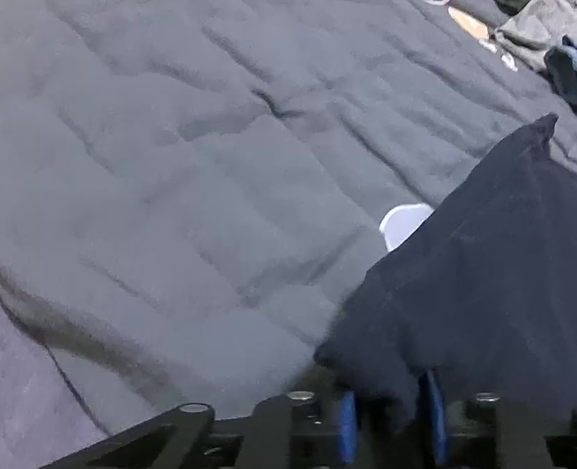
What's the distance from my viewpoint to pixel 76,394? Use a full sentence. Pixel 76,394 has a depth from the camera of 15.9 centimetres.
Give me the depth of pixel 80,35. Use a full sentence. Measured from the camera, pixel 80,35 is 23.8 centimetres away.
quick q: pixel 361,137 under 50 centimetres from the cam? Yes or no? yes
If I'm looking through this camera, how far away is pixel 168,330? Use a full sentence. The z-distance from the camera to pixel 168,330 is 16.2 centimetres.
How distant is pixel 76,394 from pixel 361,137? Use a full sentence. Going straight from pixel 361,137 to pixel 76,394 covers 19.7 centimetres.
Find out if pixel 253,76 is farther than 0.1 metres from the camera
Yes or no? yes
